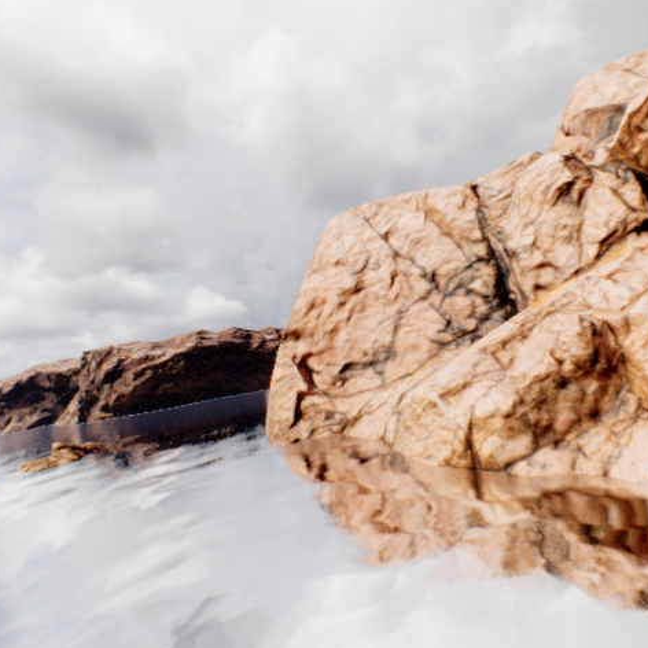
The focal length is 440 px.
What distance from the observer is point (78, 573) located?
23134 millimetres

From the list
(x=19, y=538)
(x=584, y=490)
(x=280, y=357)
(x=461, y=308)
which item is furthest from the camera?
(x=280, y=357)

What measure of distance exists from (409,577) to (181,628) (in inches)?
330

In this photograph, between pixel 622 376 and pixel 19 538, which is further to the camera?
pixel 19 538

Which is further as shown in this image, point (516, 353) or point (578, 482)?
point (516, 353)

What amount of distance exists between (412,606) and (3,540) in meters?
28.4

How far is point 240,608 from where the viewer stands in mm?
17064

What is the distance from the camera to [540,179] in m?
39.5

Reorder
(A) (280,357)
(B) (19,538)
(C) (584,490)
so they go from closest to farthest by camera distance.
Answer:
(C) (584,490), (B) (19,538), (A) (280,357)

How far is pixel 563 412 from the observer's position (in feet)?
81.6

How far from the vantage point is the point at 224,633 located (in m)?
15.8

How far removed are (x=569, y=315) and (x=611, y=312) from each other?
2.61 meters

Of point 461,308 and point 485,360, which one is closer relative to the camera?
point 485,360

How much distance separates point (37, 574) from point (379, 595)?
18.4 meters

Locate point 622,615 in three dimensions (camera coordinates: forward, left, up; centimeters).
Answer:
(1250, -869, -844)

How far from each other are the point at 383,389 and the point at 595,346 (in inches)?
1028

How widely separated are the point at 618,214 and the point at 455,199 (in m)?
22.6

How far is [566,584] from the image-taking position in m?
14.4

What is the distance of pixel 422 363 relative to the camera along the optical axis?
157ft

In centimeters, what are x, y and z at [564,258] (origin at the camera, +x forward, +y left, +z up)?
(3570, -2061, 557)

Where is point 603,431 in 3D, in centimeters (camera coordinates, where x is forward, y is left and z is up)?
(2376, -1571, -602)

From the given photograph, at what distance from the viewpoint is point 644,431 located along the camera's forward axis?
2222 centimetres

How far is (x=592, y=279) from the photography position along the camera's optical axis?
29.4m
